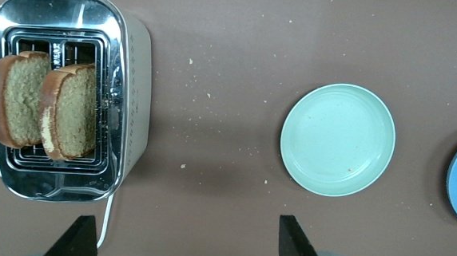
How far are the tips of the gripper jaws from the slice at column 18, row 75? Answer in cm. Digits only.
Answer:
26.4
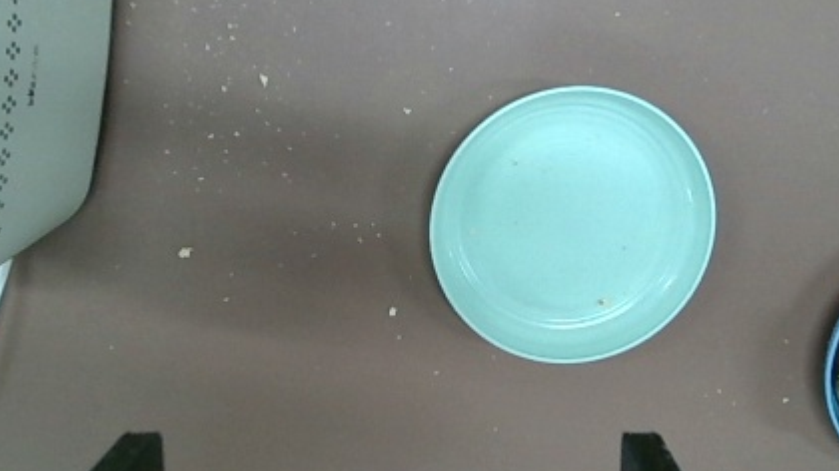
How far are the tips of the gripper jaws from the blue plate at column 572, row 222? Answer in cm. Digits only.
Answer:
40.1
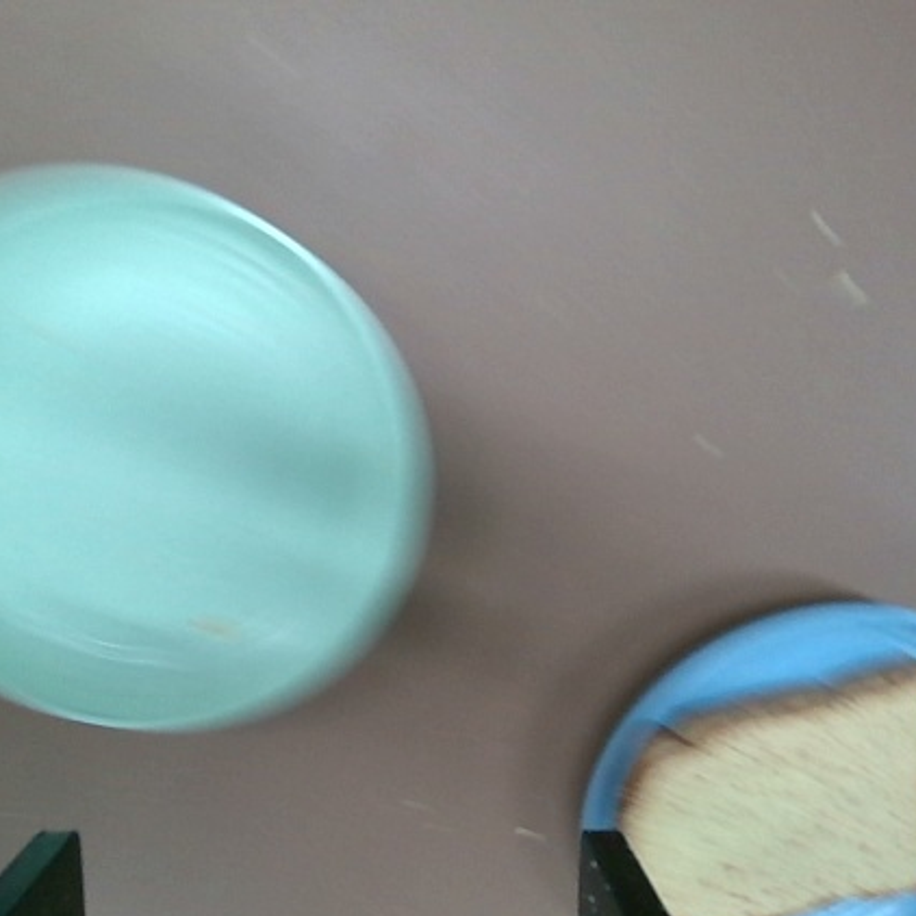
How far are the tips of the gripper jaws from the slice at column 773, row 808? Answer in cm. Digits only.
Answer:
26.4
